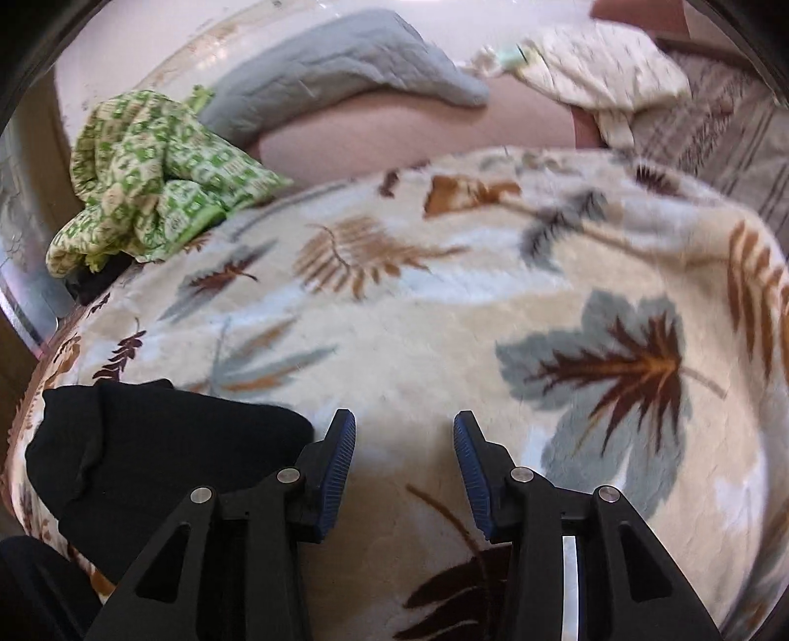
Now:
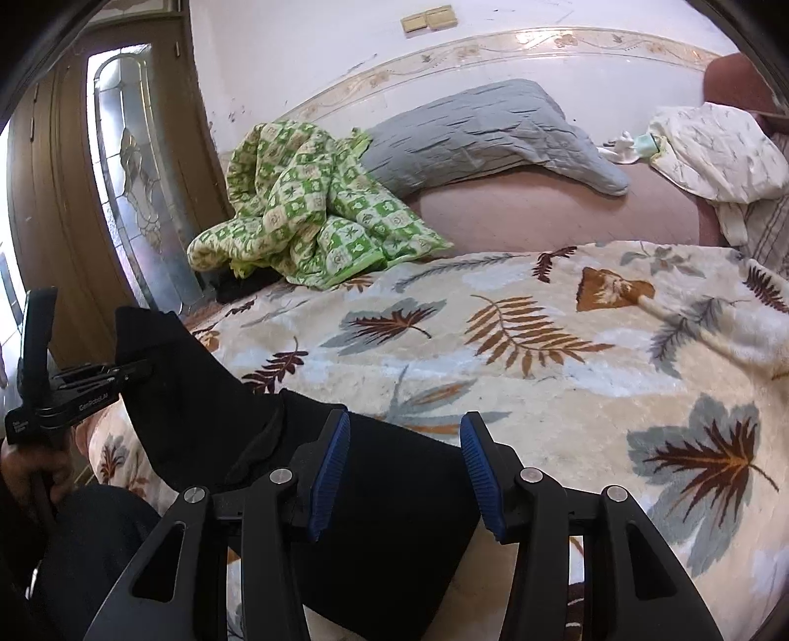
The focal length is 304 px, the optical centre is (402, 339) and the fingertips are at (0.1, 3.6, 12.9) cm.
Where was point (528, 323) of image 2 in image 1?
[364, 241]
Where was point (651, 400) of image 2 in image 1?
[524, 302]
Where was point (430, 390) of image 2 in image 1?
[250, 339]
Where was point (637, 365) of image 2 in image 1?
[501, 265]
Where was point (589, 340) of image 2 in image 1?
[435, 246]
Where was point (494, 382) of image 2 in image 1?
[320, 313]
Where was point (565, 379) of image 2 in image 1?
[405, 294]
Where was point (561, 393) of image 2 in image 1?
[401, 310]
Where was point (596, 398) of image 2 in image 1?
[448, 309]
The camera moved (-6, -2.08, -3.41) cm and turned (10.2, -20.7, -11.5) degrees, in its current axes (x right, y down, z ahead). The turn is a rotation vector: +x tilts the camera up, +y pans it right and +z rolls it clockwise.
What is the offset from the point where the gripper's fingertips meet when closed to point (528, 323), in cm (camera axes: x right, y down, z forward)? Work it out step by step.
Same point in image 1: (364, 241)
Lens distortion: too large to triangulate
Depth: about 31.8 cm
Right of the camera: about 14.1 cm
Down from the camera: about -1.7 cm
Offset = (right, down, depth) - fingertips = (14.1, -1.7, 31.8) - (0.1, 3.6, 12.9) = (14.0, -5.3, 18.9) cm
Between the fingers? no
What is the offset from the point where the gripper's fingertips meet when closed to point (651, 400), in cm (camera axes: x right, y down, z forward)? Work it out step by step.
Same point in image 1: (524, 302)
Lens distortion: too large to triangulate
Depth: about 17.9 cm
Right of the camera: about 19.9 cm
Down from the camera: about 4.9 cm
Offset = (right, down, depth) - fingertips = (19.9, 4.9, 17.9) - (0.1, 3.6, 12.9) = (19.8, 1.3, 5.0) cm
Between the fingers? no
